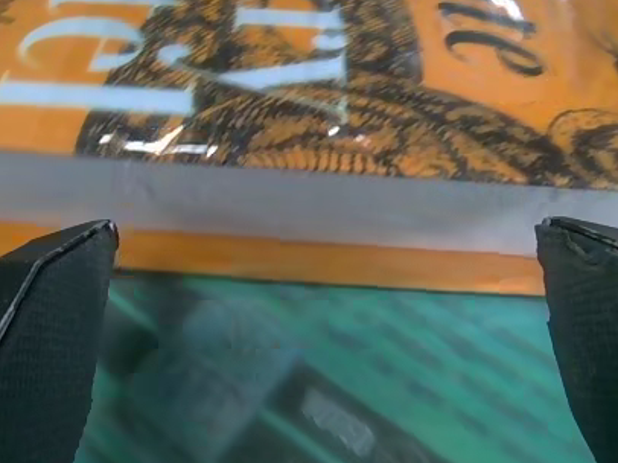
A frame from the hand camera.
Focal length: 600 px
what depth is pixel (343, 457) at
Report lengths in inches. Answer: That's 4.2 inches.
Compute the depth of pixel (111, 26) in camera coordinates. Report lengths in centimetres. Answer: Depth: 13.3 centimetres.
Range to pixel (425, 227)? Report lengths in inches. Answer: Pixel (425, 227) sits about 5.0 inches away.
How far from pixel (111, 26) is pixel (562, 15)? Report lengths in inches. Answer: The distance is about 4.3 inches.
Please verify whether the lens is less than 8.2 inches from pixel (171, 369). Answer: yes
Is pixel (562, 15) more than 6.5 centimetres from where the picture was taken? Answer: yes
